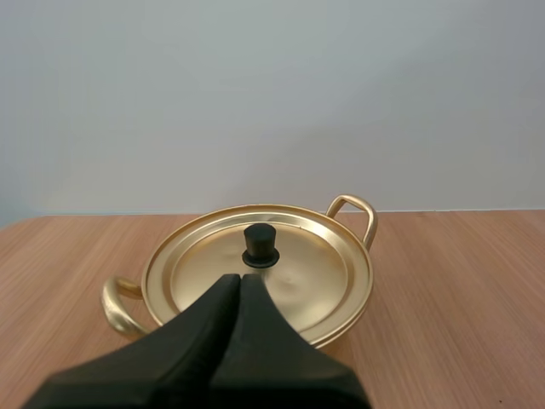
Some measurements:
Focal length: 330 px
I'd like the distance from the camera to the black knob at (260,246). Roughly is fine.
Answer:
Around 23 centimetres.
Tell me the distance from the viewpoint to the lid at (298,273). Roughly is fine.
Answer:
Around 24 centimetres.
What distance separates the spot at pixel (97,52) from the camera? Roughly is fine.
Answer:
Around 35 centimetres.
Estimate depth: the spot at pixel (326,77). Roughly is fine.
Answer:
Around 36 centimetres.
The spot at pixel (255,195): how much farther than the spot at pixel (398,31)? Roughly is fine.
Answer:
Around 10 centimetres.
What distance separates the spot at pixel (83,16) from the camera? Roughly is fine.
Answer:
Around 33 centimetres.
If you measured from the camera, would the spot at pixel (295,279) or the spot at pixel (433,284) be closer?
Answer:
The spot at pixel (295,279).
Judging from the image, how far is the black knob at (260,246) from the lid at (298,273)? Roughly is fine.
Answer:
Around 3 centimetres.
